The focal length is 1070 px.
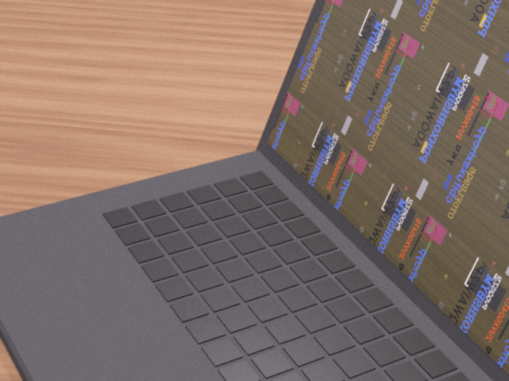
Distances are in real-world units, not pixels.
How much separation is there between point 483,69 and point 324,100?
128 millimetres

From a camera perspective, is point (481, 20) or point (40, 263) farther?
point (40, 263)

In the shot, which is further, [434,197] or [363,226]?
[363,226]

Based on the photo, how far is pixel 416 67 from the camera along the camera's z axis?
0.604 metres

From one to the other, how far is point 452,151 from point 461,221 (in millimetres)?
39

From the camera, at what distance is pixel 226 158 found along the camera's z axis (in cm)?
71.1

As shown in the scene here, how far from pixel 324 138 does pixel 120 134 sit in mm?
163

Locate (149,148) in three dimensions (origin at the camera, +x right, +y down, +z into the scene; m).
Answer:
(-0.072, -0.029, 0.739)

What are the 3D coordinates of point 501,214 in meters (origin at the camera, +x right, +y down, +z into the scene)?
(0.126, 0.012, 0.548)

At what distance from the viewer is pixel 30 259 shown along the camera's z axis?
0.613m

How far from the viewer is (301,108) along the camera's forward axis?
68.5cm

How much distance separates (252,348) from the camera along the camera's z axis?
0.557 meters

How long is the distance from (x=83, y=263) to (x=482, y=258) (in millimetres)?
223

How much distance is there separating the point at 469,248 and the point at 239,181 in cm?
17.9

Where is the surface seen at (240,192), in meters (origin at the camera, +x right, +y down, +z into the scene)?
(-0.009, 0.001, 0.677)

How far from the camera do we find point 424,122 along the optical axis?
0.597 metres

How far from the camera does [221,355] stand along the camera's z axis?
552 millimetres

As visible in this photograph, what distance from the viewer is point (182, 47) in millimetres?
870

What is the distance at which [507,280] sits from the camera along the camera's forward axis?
0.543 metres

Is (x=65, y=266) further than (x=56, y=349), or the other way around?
(x=65, y=266)

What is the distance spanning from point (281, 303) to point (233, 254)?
0.164 ft
